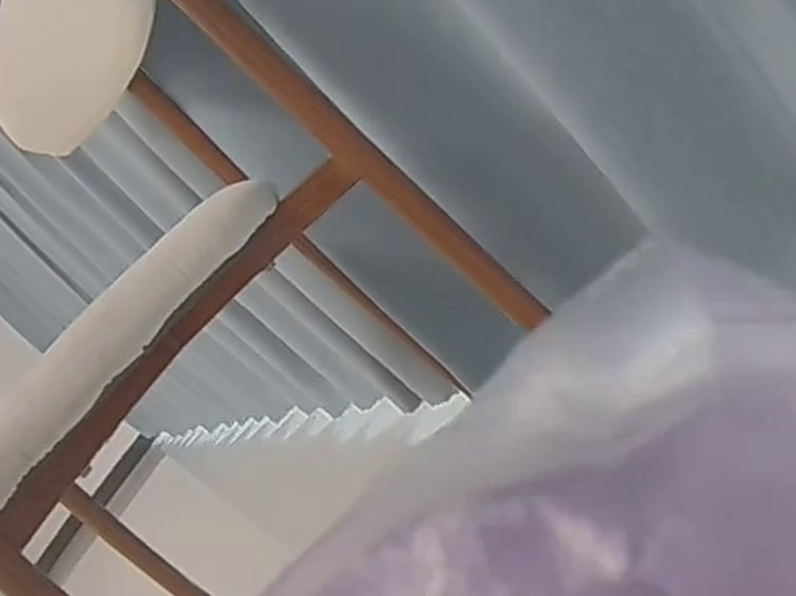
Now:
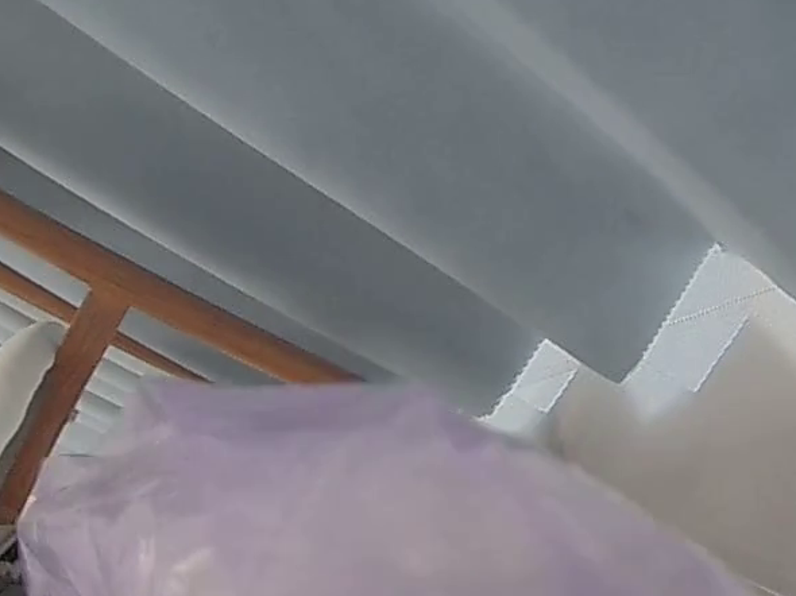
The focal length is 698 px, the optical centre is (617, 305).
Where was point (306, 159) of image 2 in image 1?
[553, 90]
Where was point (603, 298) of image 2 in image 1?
[761, 278]
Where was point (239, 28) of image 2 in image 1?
out of view
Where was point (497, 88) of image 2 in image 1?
[723, 72]
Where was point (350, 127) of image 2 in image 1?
[597, 72]
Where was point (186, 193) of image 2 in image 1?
[417, 105]
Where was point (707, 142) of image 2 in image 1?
out of view
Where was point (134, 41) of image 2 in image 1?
out of view
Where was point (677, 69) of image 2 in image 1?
out of view
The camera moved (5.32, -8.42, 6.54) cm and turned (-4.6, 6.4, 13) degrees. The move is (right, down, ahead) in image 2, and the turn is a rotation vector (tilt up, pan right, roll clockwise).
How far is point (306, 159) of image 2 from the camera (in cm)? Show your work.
In image 1: (553, 90)
Lens distortion: too large to triangulate
Depth by eye ≈ 40.4 cm
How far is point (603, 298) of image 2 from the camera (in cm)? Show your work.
In image 1: (761, 278)
Lens distortion: small
Corrected for the turn = (761, 278) rotated by (4.6, -6.4, -13) degrees = (667, 200)
Parallax in y = 200 - 298 = -98 px
Pixels from centre = 200 - 305 = -105 px
Depth = (focal length × move down - pixels from centre × move ahead) / parallax = (698 × (-8.42) - (-105) × 6.54) / (-98) = (-5877.16 - (-686.7)) / (-98) = -5190.46 / (-98) = 53.0 cm
